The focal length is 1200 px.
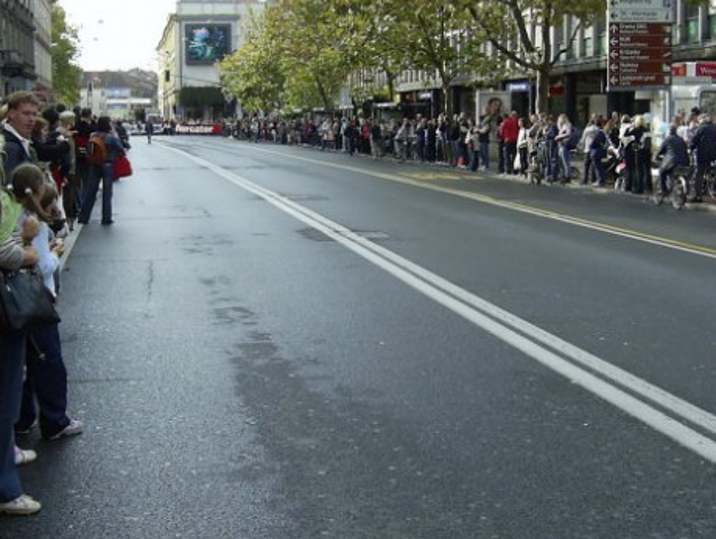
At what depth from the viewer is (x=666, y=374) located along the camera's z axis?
716cm

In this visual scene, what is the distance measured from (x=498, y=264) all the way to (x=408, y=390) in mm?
5921

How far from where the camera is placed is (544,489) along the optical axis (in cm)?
499

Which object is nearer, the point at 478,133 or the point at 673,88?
the point at 673,88

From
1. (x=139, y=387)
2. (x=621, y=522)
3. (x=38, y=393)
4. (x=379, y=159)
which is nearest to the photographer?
(x=621, y=522)

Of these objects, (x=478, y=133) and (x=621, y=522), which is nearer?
(x=621, y=522)

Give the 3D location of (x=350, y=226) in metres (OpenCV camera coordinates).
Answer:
(-0.10, -0.60, 16.78)

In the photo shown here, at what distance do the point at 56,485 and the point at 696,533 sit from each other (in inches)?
103

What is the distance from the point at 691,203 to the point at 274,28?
49.1m

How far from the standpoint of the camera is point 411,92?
7195 cm

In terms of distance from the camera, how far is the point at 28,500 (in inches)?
188

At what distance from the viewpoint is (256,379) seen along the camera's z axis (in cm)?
710

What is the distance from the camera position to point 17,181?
525cm

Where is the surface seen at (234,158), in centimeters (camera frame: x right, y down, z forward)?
(-459, -413, 4427)

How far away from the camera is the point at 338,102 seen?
78314 mm

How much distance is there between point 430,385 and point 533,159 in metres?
23.6

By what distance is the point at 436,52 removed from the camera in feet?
150

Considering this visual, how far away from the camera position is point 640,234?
53.1 feet

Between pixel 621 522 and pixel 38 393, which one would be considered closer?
pixel 621 522

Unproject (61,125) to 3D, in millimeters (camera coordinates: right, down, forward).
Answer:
(-3811, -1850, 15222)

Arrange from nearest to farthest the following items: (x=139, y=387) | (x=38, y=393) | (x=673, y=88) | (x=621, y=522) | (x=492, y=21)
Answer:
(x=621, y=522)
(x=38, y=393)
(x=139, y=387)
(x=673, y=88)
(x=492, y=21)

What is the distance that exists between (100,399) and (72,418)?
434 millimetres

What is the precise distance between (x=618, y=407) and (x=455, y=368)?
1.27 meters
